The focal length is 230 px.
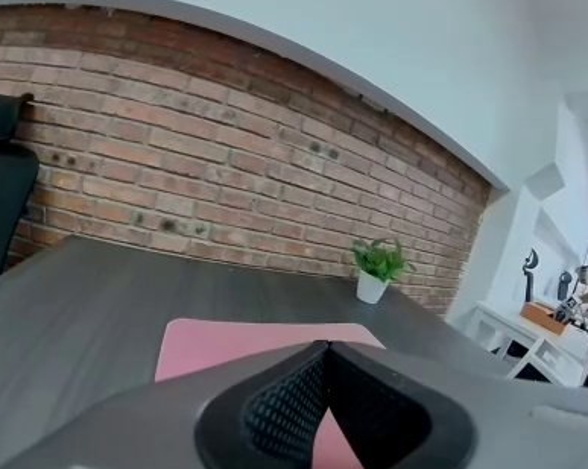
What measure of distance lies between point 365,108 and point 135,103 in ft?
2.475

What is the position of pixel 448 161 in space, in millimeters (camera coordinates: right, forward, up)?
(740, 925, 359)

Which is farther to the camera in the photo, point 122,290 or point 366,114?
point 366,114

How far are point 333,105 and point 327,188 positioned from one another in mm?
295

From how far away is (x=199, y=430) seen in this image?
48 mm

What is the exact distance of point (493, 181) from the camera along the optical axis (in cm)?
94.6

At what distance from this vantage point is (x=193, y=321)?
0.416 m

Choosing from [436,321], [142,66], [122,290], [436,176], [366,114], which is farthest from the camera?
[436,176]

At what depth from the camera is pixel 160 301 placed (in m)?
0.446

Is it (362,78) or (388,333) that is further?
(362,78)

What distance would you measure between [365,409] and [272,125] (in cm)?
74.5

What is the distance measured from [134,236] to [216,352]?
1.646 ft

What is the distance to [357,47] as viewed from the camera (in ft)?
1.814

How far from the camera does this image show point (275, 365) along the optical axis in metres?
0.086

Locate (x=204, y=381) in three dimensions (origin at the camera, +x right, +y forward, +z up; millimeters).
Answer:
(-33, 72, -52)

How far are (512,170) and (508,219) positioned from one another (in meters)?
0.280

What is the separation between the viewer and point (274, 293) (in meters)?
0.628

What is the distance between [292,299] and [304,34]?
735 mm

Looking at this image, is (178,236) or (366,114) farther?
(366,114)

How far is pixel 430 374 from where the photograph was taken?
2.65 inches

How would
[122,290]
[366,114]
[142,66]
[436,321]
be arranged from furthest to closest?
[366,114], [436,321], [142,66], [122,290]

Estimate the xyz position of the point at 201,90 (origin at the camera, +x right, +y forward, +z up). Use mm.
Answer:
(-285, 605, 424)

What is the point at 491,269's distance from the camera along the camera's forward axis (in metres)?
1.011
